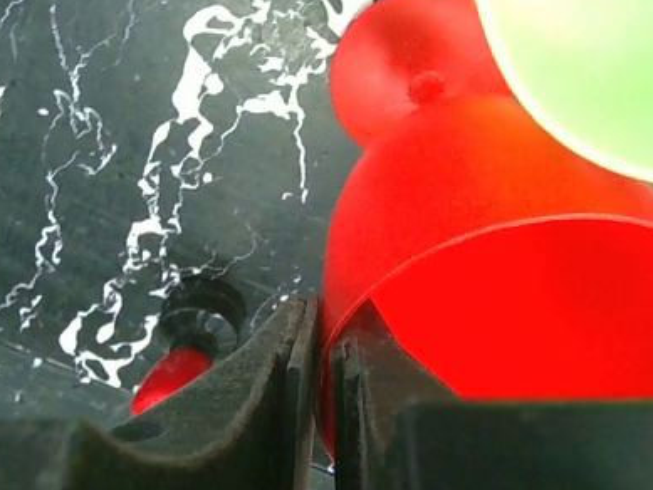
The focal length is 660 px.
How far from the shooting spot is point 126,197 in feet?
0.979

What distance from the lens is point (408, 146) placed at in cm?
14.6

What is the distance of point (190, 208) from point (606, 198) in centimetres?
21.9

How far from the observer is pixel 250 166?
0.287m

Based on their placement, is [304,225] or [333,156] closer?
[333,156]

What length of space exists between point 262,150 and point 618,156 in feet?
0.653

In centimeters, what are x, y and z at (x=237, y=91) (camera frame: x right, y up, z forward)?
(-3.6, 6.2, 26.9)

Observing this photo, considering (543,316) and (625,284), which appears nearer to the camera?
(625,284)

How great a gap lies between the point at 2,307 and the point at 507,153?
0.964 feet

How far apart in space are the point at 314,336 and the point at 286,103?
0.534 feet

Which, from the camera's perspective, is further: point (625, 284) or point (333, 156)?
point (333, 156)

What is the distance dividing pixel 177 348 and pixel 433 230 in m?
0.210

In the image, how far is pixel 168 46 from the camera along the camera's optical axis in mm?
259

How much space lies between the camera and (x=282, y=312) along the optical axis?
13.1 cm

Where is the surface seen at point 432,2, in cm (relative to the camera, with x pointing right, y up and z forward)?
(3.9, 8.8, 23.7)

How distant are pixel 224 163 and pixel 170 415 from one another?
0.712 ft

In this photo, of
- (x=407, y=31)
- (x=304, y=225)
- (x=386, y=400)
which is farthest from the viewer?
(x=304, y=225)

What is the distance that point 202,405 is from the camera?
3.28 inches

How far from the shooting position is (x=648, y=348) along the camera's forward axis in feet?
0.488

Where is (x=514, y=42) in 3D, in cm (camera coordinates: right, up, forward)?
(2.7, 2.9, 9.4)

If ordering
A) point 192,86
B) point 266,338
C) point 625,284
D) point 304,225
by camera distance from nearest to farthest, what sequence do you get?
point 266,338 → point 625,284 → point 192,86 → point 304,225

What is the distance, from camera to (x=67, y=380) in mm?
369

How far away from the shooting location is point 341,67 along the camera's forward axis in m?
0.249
